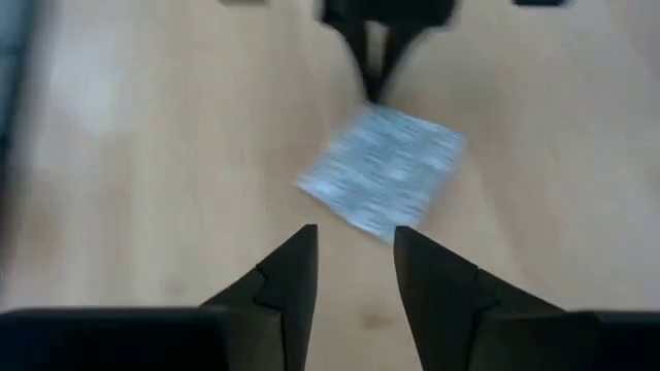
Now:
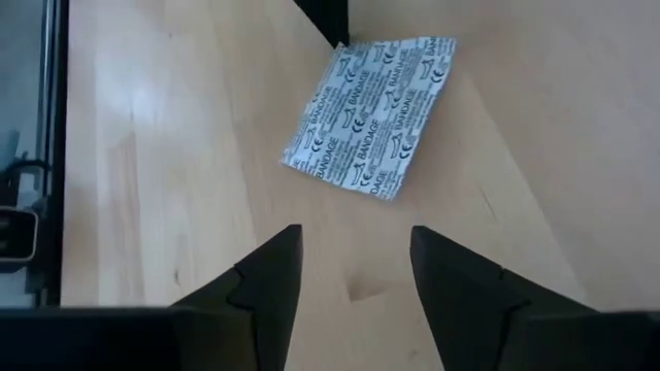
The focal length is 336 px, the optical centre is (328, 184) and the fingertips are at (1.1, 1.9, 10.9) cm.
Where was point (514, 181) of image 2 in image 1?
[496, 249]
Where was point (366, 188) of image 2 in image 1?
[376, 231]
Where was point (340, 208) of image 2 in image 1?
[351, 244]
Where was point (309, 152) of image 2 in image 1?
[328, 185]
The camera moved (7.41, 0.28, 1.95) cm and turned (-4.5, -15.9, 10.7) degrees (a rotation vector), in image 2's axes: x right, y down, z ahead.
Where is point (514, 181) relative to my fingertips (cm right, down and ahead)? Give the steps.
Match in image 1: (496, 249)
Lens distortion: small
With the camera's turn undone = (496, 249) rotated by (4.5, 15.9, -10.7) degrees = (642, 184)
Parallax in x = 642 - 514 = 128 px
Pixels from centre = 642 - 328 = 314 px
Depth = (focal length * move right - pixels from centre * move ahead) / parallax = (336 * 7.41 - 314 * 1.95) / 128 = (2489.76 - 612.3) / 128 = 1877.46 / 128 = 14.7 cm
Right of the camera = (x - centre x) * depth / focal length = (514 - 328) * 14.7 / 336 = 8.1 cm
Down from the camera = (y - centre y) * depth / focal length = (181 - 184) * 14.7 / 336 = -0.1 cm
Offset = (right, down, depth) - fingertips = (8.1, -0.1, 14.7) - (1.1, 1.9, 10.9) = (7.0, -2.0, 3.8) cm
If I closed now, would that point be between the fingertips? no
